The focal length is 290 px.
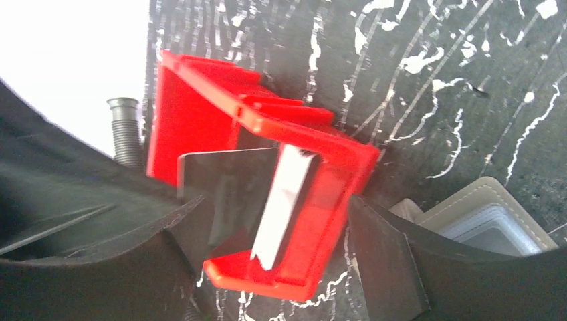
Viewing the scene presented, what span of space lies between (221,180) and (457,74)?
0.135 meters

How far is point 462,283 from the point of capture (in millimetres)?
55

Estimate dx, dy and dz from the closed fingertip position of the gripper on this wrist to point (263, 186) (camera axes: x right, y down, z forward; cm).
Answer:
(-1.1, -0.5, 2.7)

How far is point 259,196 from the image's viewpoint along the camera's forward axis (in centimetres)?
17.8

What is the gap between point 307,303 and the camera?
24.4 centimetres

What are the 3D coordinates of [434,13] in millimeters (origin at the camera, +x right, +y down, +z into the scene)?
(80, -79, 152)

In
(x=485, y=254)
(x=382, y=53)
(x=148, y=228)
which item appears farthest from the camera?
(x=382, y=53)

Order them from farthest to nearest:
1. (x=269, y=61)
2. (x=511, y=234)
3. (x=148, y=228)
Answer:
1. (x=269, y=61)
2. (x=511, y=234)
3. (x=148, y=228)

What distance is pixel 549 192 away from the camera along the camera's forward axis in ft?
0.407

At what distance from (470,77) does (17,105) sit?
0.707 ft

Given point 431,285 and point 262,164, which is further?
point 262,164

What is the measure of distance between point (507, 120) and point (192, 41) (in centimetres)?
33.8

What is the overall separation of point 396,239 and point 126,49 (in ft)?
1.908

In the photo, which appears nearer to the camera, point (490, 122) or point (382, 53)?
point (490, 122)

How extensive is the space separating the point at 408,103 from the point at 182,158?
128mm

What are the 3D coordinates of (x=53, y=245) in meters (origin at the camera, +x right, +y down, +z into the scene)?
(-0.110, 0.039, 0.137)

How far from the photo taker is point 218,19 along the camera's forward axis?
0.309m

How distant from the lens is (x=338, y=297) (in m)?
0.217

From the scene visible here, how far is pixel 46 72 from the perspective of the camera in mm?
463

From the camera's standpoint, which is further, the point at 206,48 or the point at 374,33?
the point at 206,48

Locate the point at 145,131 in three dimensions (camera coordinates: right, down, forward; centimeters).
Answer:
(-25.1, -5.8, 52.2)

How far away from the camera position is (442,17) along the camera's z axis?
14.9cm

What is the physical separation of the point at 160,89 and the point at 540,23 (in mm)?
240

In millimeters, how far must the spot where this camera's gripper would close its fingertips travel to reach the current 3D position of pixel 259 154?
31

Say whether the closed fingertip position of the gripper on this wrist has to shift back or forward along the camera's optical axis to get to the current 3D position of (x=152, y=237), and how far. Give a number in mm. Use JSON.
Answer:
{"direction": "back", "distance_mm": 62}

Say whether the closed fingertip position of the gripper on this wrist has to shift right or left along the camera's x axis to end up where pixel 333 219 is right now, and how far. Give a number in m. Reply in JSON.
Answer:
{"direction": "right", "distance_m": 0.031}

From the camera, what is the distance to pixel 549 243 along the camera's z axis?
0.411ft
